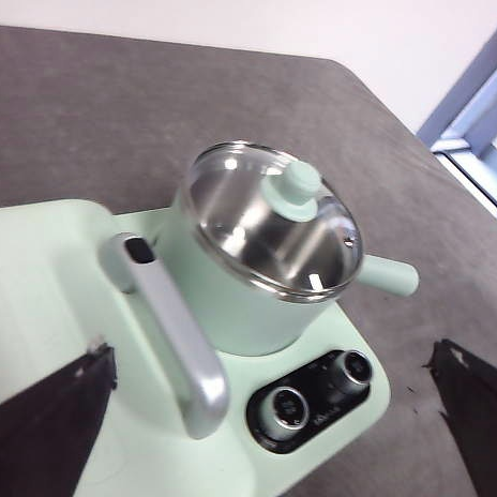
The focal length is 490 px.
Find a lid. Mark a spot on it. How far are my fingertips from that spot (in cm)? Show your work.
Where the fingertips would meet: pixel (278, 357), depth ≈ 12.3 cm
Lid: pixel (272, 221), depth ≈ 35.2 cm
Ahead = object depth - fingertip depth = 35.2 - 12.3 = 22.9 cm
Right of the fingertips ≈ -0.3 cm
Down from the fingertips ≈ -4.4 cm
Total distance = √(ahead² + right² + down²) = √(22.9² + (-0.3)² + (-4.4)²) = 23.3 cm
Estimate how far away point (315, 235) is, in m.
0.37
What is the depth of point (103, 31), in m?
0.72
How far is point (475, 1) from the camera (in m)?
1.28
